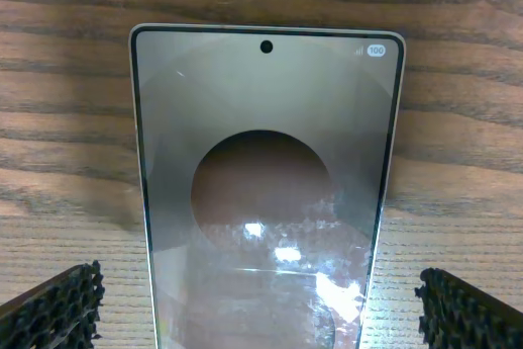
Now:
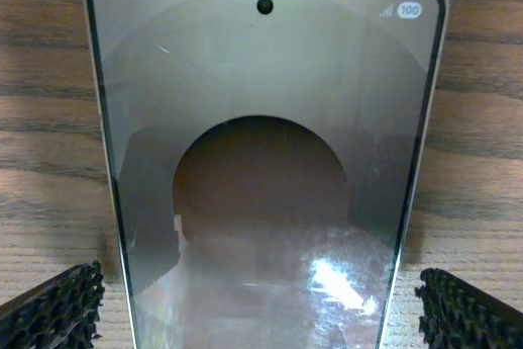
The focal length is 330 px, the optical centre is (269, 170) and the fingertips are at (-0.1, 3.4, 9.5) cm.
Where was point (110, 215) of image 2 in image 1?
[138, 210]
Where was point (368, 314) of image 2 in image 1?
[352, 296]
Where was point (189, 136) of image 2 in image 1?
[206, 145]
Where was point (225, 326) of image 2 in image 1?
[232, 306]
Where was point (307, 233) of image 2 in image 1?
[300, 225]
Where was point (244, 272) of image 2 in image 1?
[247, 258]
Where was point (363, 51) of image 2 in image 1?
[343, 80]
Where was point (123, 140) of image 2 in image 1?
[153, 148]
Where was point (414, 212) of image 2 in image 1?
[389, 210]
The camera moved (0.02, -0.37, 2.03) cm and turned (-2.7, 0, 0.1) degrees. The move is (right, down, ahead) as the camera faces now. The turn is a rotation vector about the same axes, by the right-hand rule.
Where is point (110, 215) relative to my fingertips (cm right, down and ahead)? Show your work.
In image 1: (138, 210)
Lens distortion: small
Corrected for the turn = (138, 210) rotated by (2.7, 0, -0.1) degrees = (139, 195)
Parallax in x = 139 - 110 = 29 px
Pixels from centre = 139 - 269 = -130 px
Depth = (focal length * move right - pixels from centre * move ahead) / parallax = (330 * 0.02 - (-130) * 2.03) / 29 = (6.6 - (-263.9)) / 29 = 270.5 / 29 = 9.3 cm
Right of the camera = (x - centre x) * depth / focal length = (110 - 269) * 9.3 / 330 = -4.5 cm
Down from the camera = (y - centre y) * depth / focal length = (215 - 170) * 9.3 / 330 = 1.3 cm
Offset = (right, down, depth) - fingertips = (-4.5, 1.3, 9.3) - (-0.1, 3.4, 9.5) = (-4.4, -2.1, -0.2) cm
Would the fingertips close on that exact spot? no
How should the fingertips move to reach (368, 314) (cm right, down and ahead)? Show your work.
In image 1: (352, 296)
Lens distortion: small
Corrected for the turn = (352, 296) rotated by (2.7, 0, -0.1) degrees = (351, 278)
Parallax in y = 278 - 314 = -36 px
Pixels from centre = 278 - 170 = 108 px
Depth = (focal length * move down - pixels from centre * move ahead) / parallax = (330 * (-0.37) - 108 * 2.03) / (-36) = (-122.1 - 219.24) / (-36) = -341.34 / (-36) = 9.5 cm
Right of the camera = (x - centre x) * depth / focal length = (368 - 269) * 9.5 / 330 = 2.9 cm
Down from the camera = (y - centre y) * depth / focal length = (314 - 170) * 9.5 / 330 = 4.1 cm
Offset = (right, down, depth) - fingertips = (2.9, 4.1, 9.5) - (-0.1, 3.4, 9.5) = (3.0, 0.7, 0.0) cm
Would the fingertips close on that exact spot? maybe
